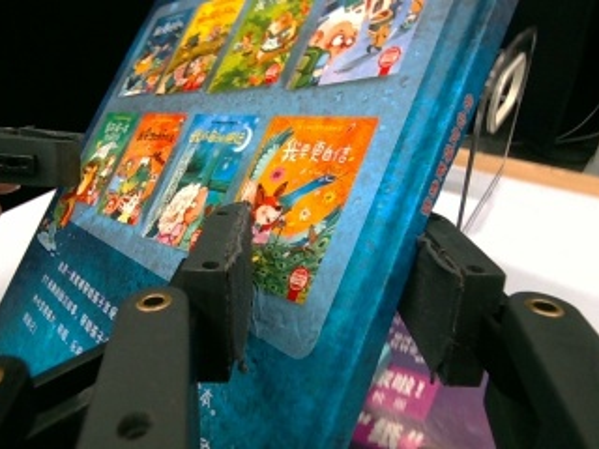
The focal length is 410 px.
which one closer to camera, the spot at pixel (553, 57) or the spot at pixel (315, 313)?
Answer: spot at pixel (315, 313)
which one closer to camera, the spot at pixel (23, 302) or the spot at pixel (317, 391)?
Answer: spot at pixel (317, 391)
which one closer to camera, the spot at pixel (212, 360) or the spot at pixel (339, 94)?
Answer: spot at pixel (212, 360)
